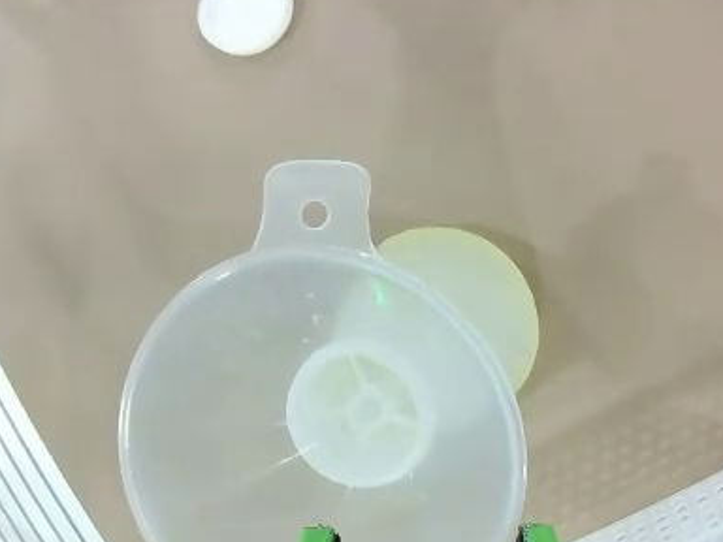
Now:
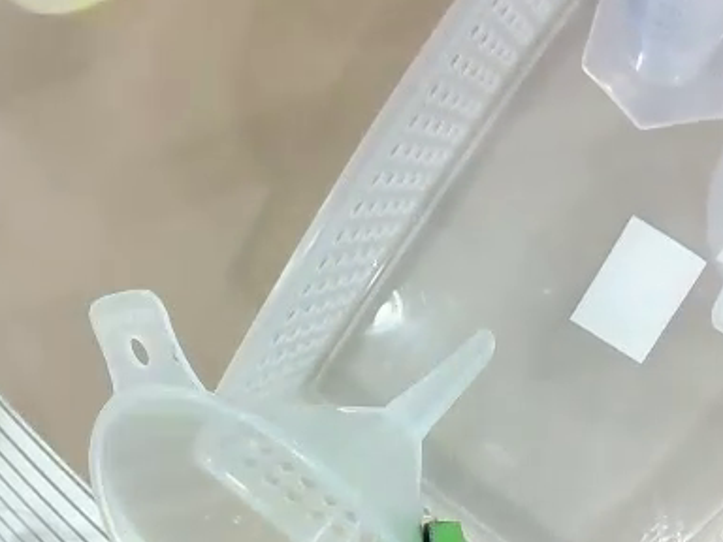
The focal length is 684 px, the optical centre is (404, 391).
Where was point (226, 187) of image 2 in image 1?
hidden
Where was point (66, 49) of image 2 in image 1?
hidden
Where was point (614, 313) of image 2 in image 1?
out of view
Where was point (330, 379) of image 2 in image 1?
out of view
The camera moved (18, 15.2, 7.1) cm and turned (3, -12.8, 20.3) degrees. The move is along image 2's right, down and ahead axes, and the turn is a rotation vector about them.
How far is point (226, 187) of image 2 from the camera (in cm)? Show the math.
Match in image 1: hidden, so can't triangulate
Depth by eye ≈ 31.2 cm
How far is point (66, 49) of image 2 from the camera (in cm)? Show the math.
Match in image 1: hidden, so can't triangulate
Depth by eye ≈ 31.6 cm
